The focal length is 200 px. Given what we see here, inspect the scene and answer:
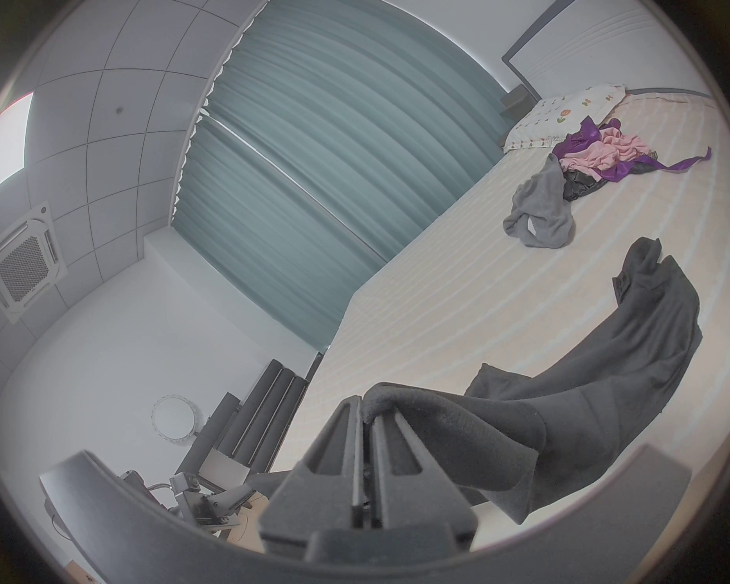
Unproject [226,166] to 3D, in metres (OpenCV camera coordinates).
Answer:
(-1.395, -1.278, 1.585)

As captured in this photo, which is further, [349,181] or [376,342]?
[349,181]

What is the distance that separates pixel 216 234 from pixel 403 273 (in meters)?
2.29

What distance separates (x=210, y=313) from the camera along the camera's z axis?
6.851 feet

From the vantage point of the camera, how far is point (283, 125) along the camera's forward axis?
4.371 ft

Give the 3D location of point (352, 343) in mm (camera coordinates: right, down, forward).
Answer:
(-60, 246, 947)

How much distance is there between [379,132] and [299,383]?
2.73 metres

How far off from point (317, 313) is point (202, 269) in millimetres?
1676

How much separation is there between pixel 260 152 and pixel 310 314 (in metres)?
1.81

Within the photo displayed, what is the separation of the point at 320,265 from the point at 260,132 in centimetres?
139.3

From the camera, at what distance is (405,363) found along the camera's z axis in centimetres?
53.0

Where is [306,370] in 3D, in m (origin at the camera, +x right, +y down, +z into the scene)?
(-0.762, 1.036, 2.507)

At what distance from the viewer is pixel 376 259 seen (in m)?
1.84

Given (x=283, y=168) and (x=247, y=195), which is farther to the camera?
(x=247, y=195)

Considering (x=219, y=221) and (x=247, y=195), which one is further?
(x=219, y=221)

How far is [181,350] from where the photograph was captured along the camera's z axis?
1.80 m

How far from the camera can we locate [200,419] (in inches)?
61.43

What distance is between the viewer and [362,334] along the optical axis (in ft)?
3.04

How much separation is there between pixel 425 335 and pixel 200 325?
2731 millimetres

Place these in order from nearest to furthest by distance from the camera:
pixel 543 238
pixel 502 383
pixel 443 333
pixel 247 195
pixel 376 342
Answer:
pixel 502 383 < pixel 543 238 < pixel 443 333 < pixel 376 342 < pixel 247 195

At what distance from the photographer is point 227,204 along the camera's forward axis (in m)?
1.81

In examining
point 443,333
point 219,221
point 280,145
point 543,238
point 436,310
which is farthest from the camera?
point 219,221

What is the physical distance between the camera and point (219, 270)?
234.2 centimetres
